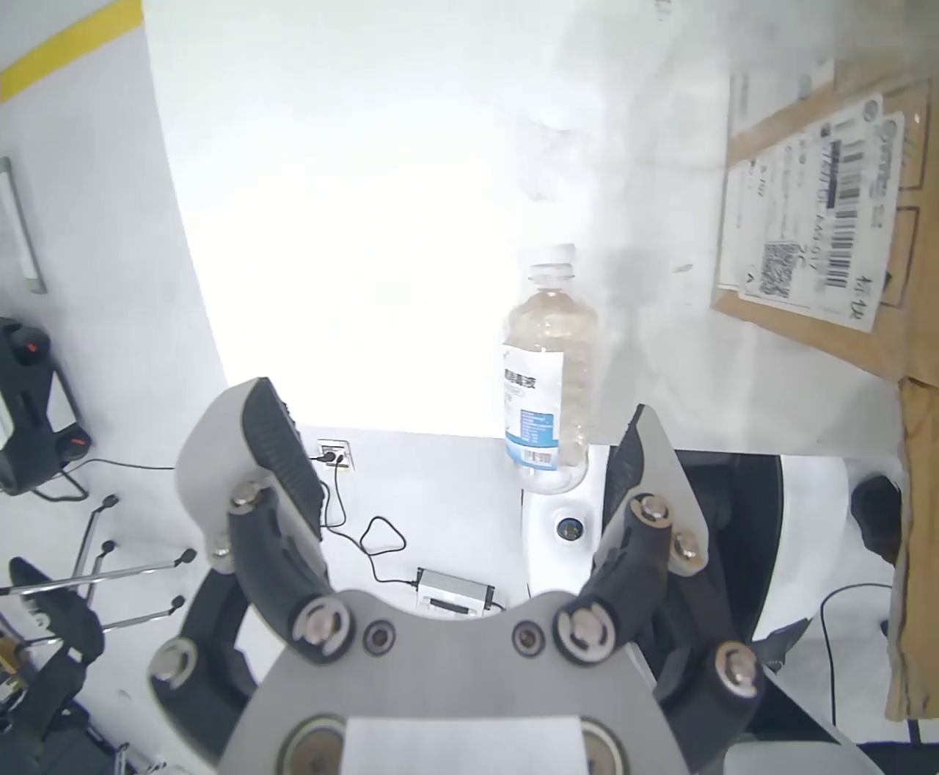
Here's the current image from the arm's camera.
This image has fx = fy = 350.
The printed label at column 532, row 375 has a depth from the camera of 23.7 cm.
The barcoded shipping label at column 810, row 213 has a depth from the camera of 14.3 cm.
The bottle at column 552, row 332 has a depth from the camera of 25.2 cm.
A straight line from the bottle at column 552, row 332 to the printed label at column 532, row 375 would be 3.9 cm long.
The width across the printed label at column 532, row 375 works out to 4.1 cm.
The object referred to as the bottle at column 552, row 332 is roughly 17.6 cm long.
